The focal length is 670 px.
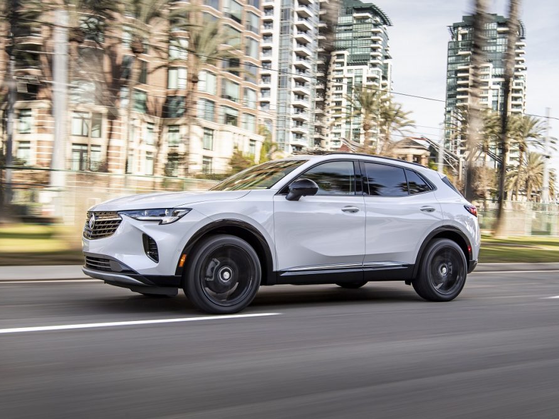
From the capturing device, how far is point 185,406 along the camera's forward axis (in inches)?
141

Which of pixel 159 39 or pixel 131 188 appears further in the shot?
pixel 159 39

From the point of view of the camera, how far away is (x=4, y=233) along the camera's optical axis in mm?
16241

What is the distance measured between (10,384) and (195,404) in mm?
1121

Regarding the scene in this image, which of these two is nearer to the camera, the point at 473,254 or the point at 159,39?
the point at 473,254

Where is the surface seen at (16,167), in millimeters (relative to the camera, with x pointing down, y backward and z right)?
(-1184, -18724, -7387)

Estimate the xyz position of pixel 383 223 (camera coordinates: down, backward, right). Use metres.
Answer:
(0.15, -7.28, 1.13)

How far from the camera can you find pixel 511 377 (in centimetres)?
446

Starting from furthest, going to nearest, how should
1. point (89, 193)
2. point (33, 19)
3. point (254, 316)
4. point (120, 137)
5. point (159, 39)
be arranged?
point (120, 137)
point (159, 39)
point (33, 19)
point (89, 193)
point (254, 316)

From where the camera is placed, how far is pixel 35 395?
3.67 meters

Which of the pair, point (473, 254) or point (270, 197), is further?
point (473, 254)

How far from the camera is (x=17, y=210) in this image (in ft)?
61.5

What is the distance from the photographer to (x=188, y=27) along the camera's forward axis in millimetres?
34056

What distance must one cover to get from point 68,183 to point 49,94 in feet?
92.8

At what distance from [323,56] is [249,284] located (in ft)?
42.4

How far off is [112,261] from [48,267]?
4339mm

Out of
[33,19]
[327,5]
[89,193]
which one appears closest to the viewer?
[89,193]

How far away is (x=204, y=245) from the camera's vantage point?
6.03 m

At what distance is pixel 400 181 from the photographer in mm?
7744

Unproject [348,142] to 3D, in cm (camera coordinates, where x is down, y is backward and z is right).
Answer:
(-427, -4232, 435)

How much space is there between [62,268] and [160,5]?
24911 millimetres

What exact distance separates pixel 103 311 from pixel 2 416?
299cm

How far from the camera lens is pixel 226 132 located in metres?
58.7
